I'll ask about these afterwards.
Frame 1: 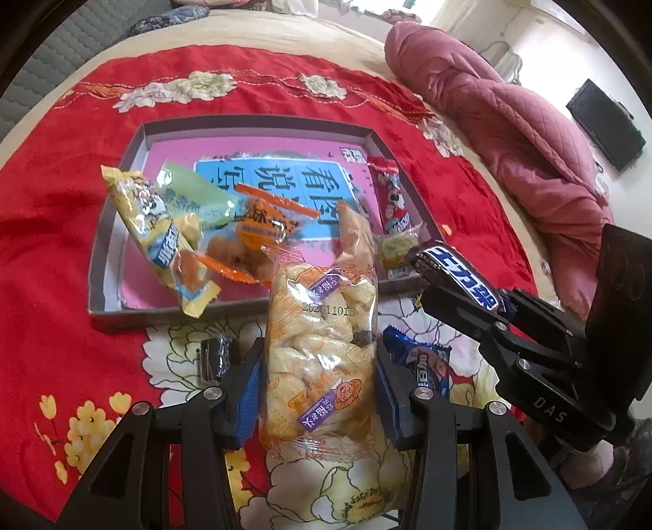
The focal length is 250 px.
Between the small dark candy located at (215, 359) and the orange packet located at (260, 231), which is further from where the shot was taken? The orange packet.
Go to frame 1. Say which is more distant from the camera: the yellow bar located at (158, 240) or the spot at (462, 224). The spot at (462, 224).
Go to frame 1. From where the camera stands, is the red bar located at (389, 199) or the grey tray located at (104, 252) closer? The grey tray.
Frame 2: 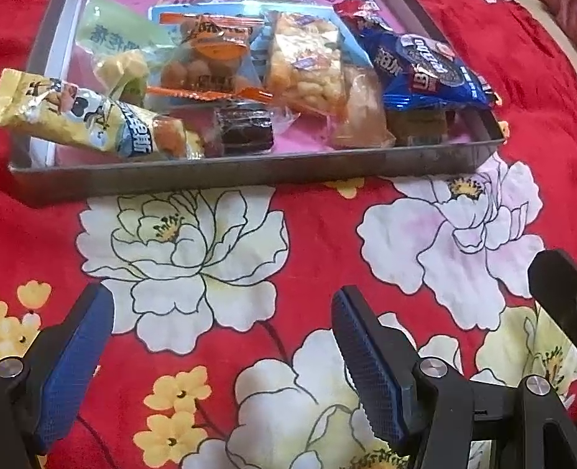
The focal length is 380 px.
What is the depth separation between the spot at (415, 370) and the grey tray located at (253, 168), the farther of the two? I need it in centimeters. 10.8 cm.
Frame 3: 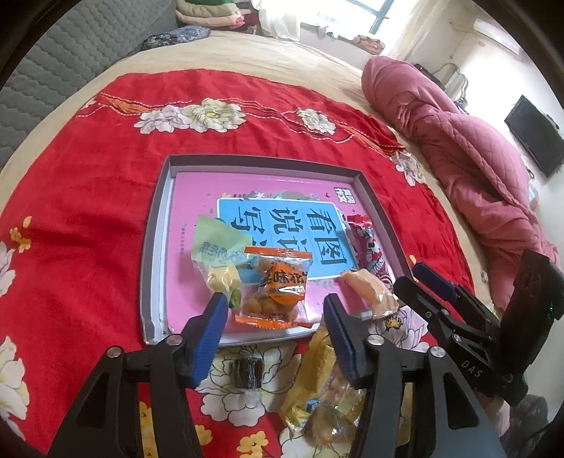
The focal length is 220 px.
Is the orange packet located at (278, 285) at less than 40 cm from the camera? Yes.
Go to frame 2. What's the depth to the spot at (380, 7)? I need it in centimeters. 31.4 cm.
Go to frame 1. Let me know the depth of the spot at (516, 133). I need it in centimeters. 47.6 cm.
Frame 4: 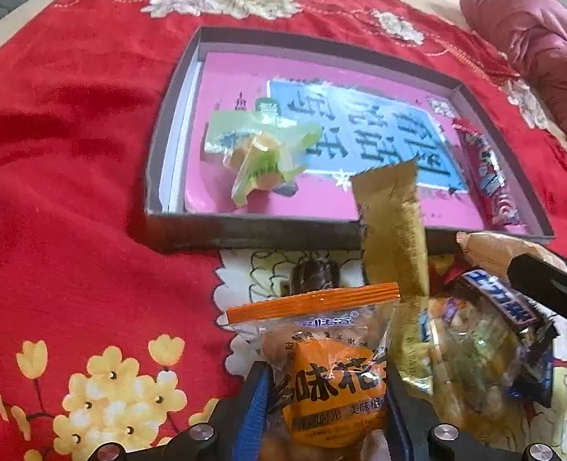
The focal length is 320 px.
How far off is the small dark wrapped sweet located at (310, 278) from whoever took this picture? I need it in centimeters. 15.9 cm.
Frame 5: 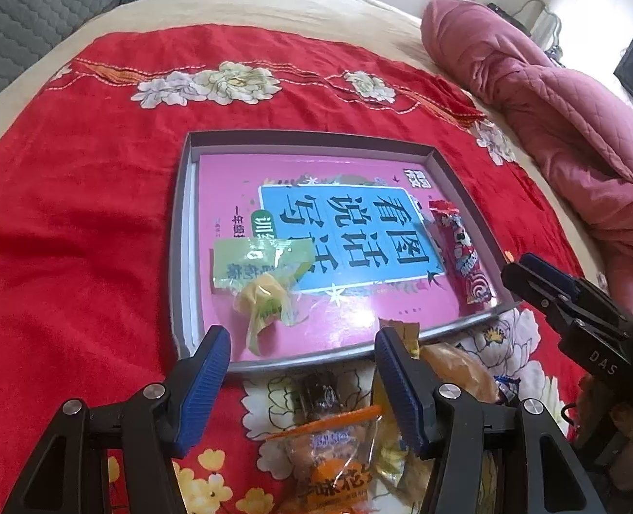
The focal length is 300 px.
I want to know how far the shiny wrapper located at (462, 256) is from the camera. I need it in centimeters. 26.3 cm.
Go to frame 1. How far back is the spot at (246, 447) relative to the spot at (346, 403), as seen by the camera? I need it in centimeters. 3.8 cm.
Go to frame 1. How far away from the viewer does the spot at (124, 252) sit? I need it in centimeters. 15.7 cm.
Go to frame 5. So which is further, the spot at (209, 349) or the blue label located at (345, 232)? The blue label located at (345, 232).
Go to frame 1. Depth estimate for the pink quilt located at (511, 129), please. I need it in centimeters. 47.8 cm.
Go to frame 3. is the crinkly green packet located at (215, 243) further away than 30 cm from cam No.
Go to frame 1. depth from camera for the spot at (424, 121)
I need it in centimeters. 44.5 cm.
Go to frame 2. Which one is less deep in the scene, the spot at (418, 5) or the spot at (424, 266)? The spot at (424, 266).
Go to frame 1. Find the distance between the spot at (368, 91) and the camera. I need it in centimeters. 44.4 cm.
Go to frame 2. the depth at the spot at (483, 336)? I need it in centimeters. 20.0 cm.
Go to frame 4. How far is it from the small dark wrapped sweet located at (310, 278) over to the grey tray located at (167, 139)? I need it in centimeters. 12.1 cm.
